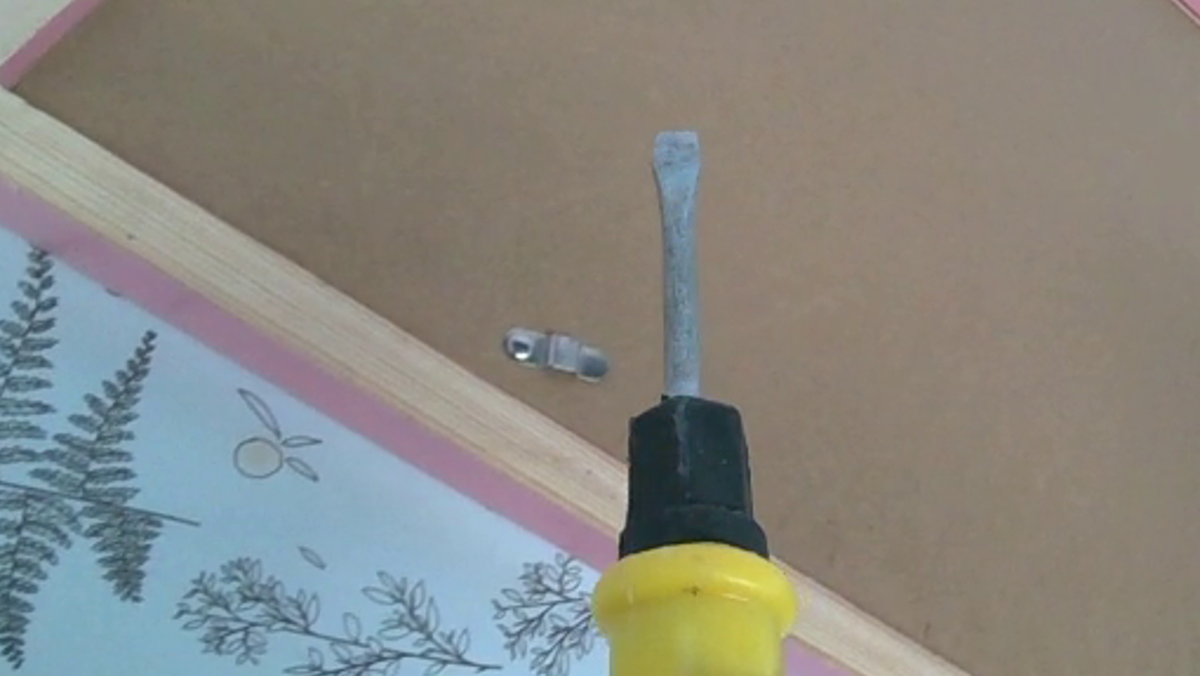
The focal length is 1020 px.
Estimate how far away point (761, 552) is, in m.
0.094
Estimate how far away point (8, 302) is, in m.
0.180
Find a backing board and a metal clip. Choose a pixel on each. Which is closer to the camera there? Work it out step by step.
Backing board: pixel (1057, 257), depth ≈ 31.4 cm
Metal clip: pixel (558, 352), depth ≈ 22.0 cm
Comparison: 22.0 < 31.4
Closer: metal clip
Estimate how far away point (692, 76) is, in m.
0.266
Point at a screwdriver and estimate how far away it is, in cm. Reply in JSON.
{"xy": [697, 599], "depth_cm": 8.8}
